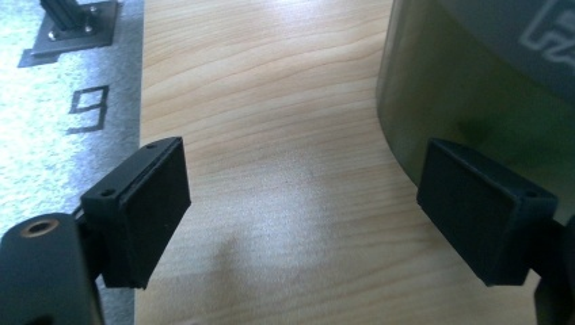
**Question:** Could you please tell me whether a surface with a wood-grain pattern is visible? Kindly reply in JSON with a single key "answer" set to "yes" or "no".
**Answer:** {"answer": "yes"}

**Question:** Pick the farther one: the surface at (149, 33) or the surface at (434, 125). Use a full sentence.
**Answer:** Of the two, the surface at (149, 33) and the surface at (434, 125), the farther is the surface at (149, 33).

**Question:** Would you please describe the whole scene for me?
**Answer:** Two black gripper fingers reach in from the left and right over a light wood-grain surface. A rounded olive-green object with a dark upper part stands at the upper right. Along the left is a speckled grey surface with dark markings and a black fixture near the top.

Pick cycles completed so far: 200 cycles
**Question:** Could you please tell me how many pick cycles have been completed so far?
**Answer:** So far, 200 cycles have been completed.

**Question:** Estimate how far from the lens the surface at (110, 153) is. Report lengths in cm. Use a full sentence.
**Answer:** The surface at (110, 153) appears at a camera distance of 89 centimeters.

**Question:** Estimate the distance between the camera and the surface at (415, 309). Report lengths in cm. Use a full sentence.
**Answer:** Looking through the camera, the surface at (415, 309) is about 11 centimeters away.

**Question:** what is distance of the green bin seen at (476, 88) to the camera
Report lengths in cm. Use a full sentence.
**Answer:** The green bin seen at (476, 88) lies at roughly 8 centimeters from the camera.

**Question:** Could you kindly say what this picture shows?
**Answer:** The picture shows a black two-fingered gripper above a light wood-grain surface, with a rounded green and dark object on the right and a speckled grey area on the left.

